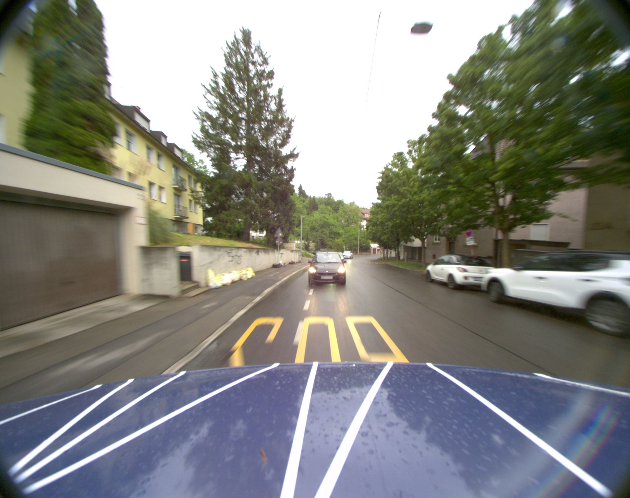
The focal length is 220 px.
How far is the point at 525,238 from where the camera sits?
51.9 feet

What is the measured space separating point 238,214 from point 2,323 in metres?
16.2

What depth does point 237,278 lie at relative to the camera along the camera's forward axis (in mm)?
10203

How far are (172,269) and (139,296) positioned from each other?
1.07 metres

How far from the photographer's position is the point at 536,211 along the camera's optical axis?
32.7 ft

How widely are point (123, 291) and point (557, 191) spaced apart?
14446 mm

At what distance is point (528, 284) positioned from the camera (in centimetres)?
561

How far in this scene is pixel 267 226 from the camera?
65.4ft

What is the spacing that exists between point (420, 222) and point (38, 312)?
21.6 m

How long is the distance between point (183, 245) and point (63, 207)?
19.4 ft

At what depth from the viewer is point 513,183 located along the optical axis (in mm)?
8683

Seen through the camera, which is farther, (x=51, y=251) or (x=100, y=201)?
(x=100, y=201)

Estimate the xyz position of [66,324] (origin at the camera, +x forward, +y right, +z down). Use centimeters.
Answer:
(433, -490, 142)

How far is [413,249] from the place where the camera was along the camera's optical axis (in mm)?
40098

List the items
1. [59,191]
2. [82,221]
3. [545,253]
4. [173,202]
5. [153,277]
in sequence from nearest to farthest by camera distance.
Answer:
[59,191] → [82,221] → [153,277] → [545,253] → [173,202]

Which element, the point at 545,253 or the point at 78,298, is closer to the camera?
the point at 78,298

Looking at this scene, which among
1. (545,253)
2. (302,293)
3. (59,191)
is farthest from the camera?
(545,253)

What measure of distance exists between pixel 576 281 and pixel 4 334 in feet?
34.9

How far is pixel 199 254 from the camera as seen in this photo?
25.4ft

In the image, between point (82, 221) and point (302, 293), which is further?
point (302, 293)

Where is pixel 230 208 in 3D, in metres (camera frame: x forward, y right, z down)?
(22.43, -8.75, -4.30)

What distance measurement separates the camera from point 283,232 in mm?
20812

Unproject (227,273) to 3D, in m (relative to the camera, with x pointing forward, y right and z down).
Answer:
(9.89, -3.99, 1.00)
